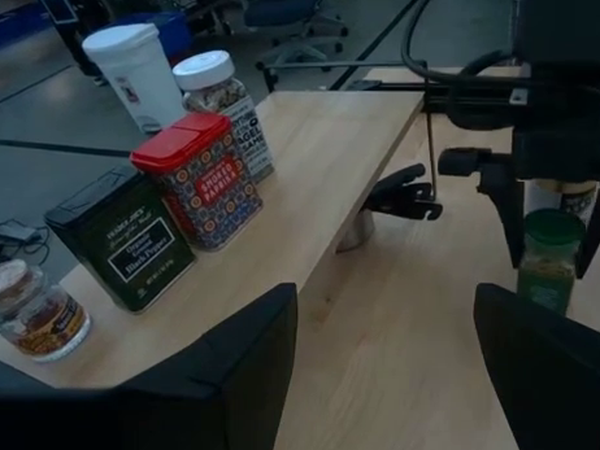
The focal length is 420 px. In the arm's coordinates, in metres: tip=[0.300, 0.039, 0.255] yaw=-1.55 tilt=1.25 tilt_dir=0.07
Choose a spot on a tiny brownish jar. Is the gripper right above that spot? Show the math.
Tiny brownish jar: pixel (30, 310)
Where the gripper would land: below the image
Error right in the image ≈ -0.217 m
Error up in the image ≈ 0.093 m
Image right, in the arm's axes = (cos(yaw), sin(yaw)) = (cos(-1.55), sin(-1.55)) = (0.021, -1.000)
Image up, in the arm's axes = (-sin(yaw), cos(yaw)) = (1.000, 0.021)
Move = error right × image right + error up × image up = -0.217 × (0.021, -1.000) + 0.093 × (1.000, 0.021) = (0.088, 0.219) m
Target = tip + move = (0.300, 0.039) + (0.088, 0.219) = (0.388, 0.258) m
Length of the move = √(0.088² + 0.219²) = 0.236 m
Lined up (within 0.02 m)? 0.236 ≥ 0.02, so no
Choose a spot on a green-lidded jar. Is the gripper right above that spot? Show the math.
Green-lidded jar: pixel (548, 258)
Where the gripper would land: below the image
Error right in the image ≈ 0.126 m
Error up in the image ≈ 0.174 m
Image right, in the arm's axes = (cos(yaw), sin(yaw)) = (cos(-1.55), sin(-1.55)) = (0.021, -1.000)
Image up, in the arm's axes = (-sin(yaw), cos(yaw)) = (1.000, 0.021)
Move = error right × image right + error up × image up = 0.126 × (0.021, -1.000) + 0.174 × (1.000, 0.021) = (0.177, -0.122) m
Target = tip + move = (0.300, 0.039) + (0.177, -0.122) = (0.477, -0.083) m
Length of the move = √(0.177² + (-0.122)²) = 0.215 m
Lined up (within 0.02 m)? 0.215 ≥ 0.02, so no
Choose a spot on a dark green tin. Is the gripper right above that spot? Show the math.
Dark green tin: pixel (124, 239)
Where the gripper would land: below the image
Error right in the image ≈ -0.165 m
Error up in the image ≈ 0.131 m
Image right, in the arm's axes = (cos(yaw), sin(yaw)) = (cos(-1.55), sin(-1.55)) = (0.021, -1.000)
Image up, in the arm's axes = (-sin(yaw), cos(yaw)) = (1.000, 0.021)
Move = error right × image right + error up × image up = -0.165 × (0.021, -1.000) + 0.131 × (1.000, 0.021) = (0.128, 0.168) m
Target = tip + move = (0.300, 0.039) + (0.128, 0.168) = (0.428, 0.207) m
Length of the move = √(0.128² + 0.168²) = 0.211 m
Lined up (within 0.02 m)? 0.211 ≥ 0.02, so no
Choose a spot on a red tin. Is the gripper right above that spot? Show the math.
Red tin: pixel (196, 177)
Where the gripper would land: below the image
Error right in the image ≈ -0.124 m
Error up in the image ≈ 0.175 m
Image right, in the arm's axes = (cos(yaw), sin(yaw)) = (cos(-1.55), sin(-1.55)) = (0.021, -1.000)
Image up, in the arm's axes = (-sin(yaw), cos(yaw)) = (1.000, 0.021)
Move = error right × image right + error up × image up = -0.124 × (0.021, -1.000) + 0.175 × (1.000, 0.021) = (0.172, 0.128) m
Target = tip + move = (0.300, 0.039) + (0.172, 0.128) = (0.472, 0.167) m
Length of the move = √(0.172² + 0.128²) = 0.214 m
Lined up (within 0.02 m)? 0.214 ≥ 0.02, so no
